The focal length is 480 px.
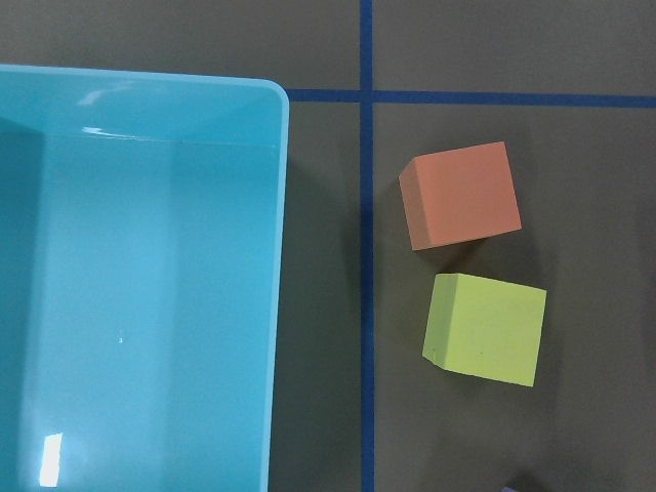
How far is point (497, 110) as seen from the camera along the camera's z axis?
38.0 centimetres

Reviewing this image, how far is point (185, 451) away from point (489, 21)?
1.345ft

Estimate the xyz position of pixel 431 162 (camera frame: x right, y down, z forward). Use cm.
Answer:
(6.9, -5.7, 31.7)

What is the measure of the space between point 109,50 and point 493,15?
1.007 ft

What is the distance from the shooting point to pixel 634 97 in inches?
15.15

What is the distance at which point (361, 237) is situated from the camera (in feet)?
1.212

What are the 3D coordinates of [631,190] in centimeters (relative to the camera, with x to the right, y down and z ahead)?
(24.4, -4.6, 38.0)

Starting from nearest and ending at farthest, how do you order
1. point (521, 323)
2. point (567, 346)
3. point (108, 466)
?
1. point (521, 323)
2. point (108, 466)
3. point (567, 346)

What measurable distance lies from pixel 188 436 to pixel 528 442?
0.258 meters

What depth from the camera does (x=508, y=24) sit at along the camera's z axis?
1.260 feet

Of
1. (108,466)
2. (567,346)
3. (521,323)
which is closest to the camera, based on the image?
(521,323)

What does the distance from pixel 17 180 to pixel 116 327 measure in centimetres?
13.3

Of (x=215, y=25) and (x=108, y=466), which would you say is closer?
(x=108, y=466)

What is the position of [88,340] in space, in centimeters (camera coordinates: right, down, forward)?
(-17.8, 6.9, 35.3)

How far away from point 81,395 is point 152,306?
3.22 inches

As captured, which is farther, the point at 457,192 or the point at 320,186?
the point at 320,186

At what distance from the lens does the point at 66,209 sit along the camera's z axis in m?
0.358

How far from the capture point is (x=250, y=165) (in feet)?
1.204

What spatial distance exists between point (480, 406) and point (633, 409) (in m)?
0.123

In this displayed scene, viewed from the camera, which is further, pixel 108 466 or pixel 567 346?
pixel 567 346

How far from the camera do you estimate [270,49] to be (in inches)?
14.76

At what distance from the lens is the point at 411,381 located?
36.5cm

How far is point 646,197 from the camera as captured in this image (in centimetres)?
38.1
